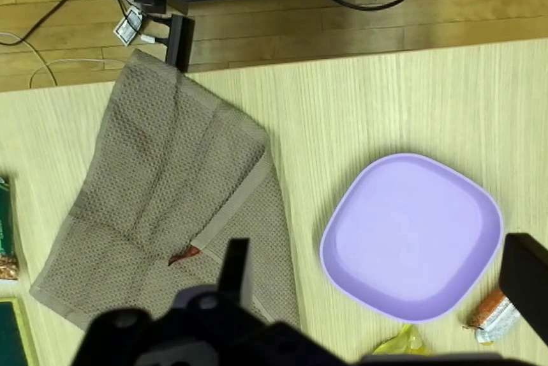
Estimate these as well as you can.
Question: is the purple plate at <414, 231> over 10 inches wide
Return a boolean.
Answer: false

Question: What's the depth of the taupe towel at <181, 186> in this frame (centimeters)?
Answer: about 54 centimeters

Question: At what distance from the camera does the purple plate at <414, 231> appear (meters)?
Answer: about 0.55 meters

